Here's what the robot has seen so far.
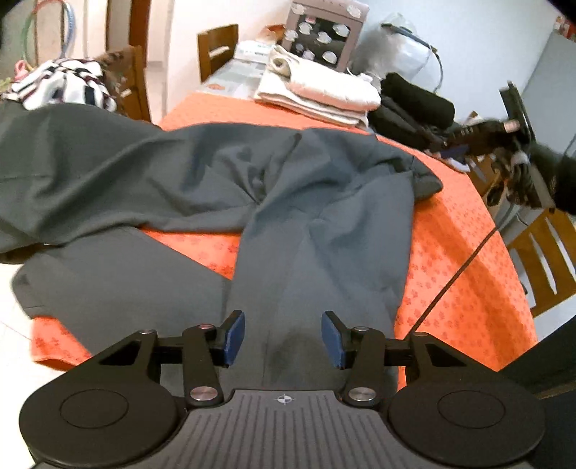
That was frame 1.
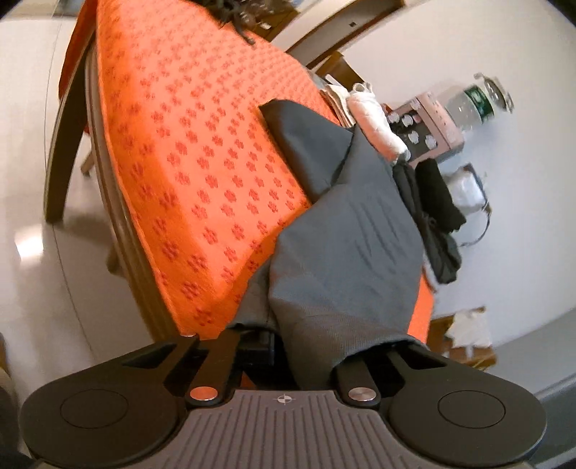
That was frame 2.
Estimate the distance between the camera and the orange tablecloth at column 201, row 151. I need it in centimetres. roughly 19.9 centimeters
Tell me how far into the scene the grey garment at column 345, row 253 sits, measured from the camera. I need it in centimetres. roughly 23.7 centimeters
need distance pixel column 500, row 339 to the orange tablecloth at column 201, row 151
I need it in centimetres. roughly 162.7 centimeters
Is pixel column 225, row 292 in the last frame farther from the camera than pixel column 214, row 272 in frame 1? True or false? false
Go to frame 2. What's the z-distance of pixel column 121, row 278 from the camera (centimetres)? roughly 82.5 centimeters
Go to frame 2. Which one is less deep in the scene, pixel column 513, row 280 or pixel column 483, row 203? pixel column 483, row 203
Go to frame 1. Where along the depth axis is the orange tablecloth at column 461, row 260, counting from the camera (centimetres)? roughly 39.7 centimeters
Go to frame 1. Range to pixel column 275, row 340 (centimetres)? roughly 23.5 centimeters
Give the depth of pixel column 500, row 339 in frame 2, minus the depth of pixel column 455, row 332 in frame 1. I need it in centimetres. 76.7 centimeters
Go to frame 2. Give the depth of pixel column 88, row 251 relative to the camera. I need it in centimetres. roughly 75.8 centimeters
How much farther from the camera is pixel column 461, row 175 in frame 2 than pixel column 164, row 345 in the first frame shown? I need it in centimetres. 72.5 centimeters
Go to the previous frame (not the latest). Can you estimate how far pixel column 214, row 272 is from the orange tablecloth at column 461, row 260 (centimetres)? roughly 40.2 centimeters
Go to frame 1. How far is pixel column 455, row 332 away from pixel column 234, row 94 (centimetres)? roughly 66.4 centimeters
